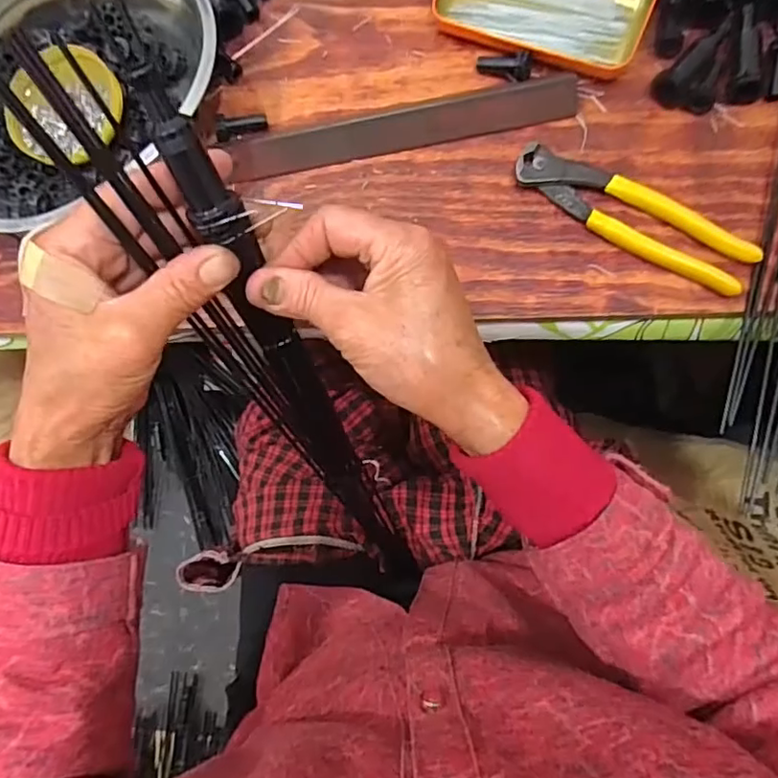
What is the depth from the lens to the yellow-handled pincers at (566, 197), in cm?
38.4
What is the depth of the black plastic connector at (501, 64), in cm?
40.5
